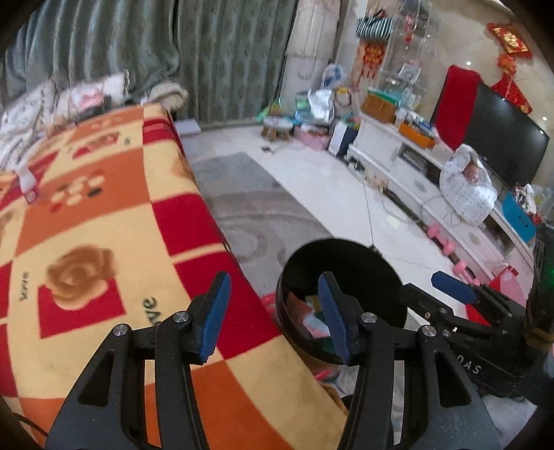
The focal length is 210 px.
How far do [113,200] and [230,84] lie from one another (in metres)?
2.026

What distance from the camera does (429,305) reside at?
128 mm

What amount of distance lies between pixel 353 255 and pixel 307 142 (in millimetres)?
1676

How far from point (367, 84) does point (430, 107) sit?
658 mm

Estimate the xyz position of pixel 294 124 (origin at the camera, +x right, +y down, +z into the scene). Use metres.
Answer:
(0.192, -0.961, 1.853)

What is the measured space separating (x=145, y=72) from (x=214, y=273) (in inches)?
72.41

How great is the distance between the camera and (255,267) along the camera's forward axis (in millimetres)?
850

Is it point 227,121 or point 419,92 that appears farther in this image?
point 227,121

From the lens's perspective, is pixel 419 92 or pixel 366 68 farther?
pixel 366 68

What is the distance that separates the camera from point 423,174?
1.222 m

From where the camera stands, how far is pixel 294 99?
1.932 m

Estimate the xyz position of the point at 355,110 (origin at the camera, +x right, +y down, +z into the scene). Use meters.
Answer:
(0.741, -1.070, 1.656)

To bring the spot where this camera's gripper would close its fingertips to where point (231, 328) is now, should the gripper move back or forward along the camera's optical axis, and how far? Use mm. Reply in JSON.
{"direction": "forward", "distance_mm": 75}

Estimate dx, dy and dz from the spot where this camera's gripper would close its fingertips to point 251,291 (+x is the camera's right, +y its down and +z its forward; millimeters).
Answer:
(-27, 45, 121)

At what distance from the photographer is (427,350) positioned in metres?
0.055

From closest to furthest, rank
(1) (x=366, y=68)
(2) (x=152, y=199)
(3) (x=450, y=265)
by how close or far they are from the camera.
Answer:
1. (2) (x=152, y=199)
2. (3) (x=450, y=265)
3. (1) (x=366, y=68)

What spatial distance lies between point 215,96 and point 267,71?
25.13 inches

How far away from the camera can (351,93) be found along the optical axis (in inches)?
62.96

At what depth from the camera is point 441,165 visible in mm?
1012

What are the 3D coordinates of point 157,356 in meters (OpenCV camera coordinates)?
(-0.040, 0.045, 0.055)

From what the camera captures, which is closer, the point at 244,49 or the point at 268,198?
the point at 268,198

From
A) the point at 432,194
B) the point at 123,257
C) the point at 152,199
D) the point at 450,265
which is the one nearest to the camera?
the point at 123,257

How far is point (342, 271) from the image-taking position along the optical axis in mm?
375

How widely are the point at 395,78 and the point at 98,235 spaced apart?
207.0 cm

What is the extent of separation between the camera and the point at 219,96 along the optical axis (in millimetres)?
1813

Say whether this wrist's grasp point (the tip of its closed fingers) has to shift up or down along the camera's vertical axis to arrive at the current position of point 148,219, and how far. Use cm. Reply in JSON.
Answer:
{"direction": "up", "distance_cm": 4.6}

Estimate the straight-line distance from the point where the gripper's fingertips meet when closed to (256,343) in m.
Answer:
0.112
